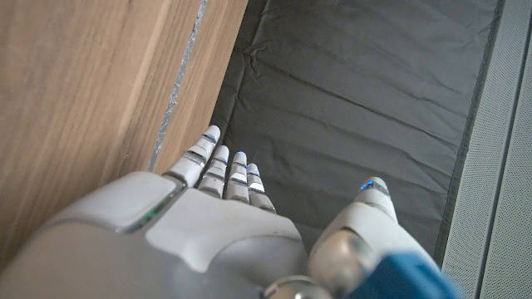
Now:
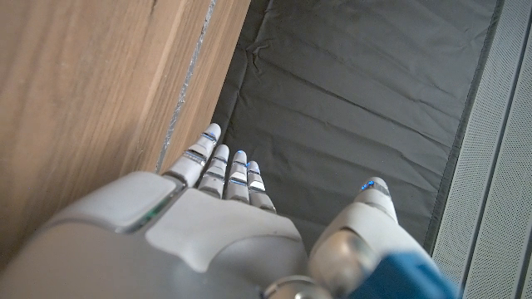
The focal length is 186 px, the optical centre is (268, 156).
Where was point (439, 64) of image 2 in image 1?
[442, 61]
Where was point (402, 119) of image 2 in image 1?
[407, 118]
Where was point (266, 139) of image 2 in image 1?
[266, 142]
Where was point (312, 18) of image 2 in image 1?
[310, 19]
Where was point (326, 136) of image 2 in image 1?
[328, 138]
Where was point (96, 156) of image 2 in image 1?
[67, 159]
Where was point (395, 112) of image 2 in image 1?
[399, 111]
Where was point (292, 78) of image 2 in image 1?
[291, 79]
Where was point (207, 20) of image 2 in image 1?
[199, 17]
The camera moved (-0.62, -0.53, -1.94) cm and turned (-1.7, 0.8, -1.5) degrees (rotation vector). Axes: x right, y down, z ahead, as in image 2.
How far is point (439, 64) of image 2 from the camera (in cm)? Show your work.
In image 1: (442, 61)
Lens distortion: small, but non-square pixels can throw off triangulation
Estimated depth ~ 64.5 cm
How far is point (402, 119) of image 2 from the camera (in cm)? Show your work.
In image 1: (407, 118)
Lens distortion: small
Corrected for the turn = (407, 118) rotated by (1.7, -0.8, 1.5) degrees = (405, 116)
Shift in x = 405 - 402 = 3 px, too small to triangulate
Estimated depth ~ 62.6 cm
